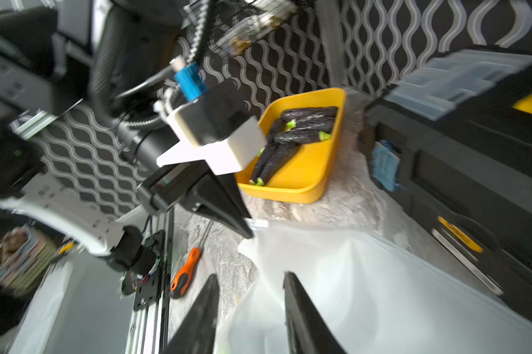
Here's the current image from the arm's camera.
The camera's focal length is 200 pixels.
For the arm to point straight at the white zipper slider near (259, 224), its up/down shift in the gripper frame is 5.0 cm down.
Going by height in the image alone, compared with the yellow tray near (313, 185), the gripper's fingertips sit lower.
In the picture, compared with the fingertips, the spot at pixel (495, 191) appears higher.
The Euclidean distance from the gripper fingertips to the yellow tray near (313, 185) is 34.0 cm.
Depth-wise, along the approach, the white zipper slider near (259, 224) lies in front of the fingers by 9.9 cm.
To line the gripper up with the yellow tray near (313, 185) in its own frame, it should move 12.0 cm right and 12.0 cm down.
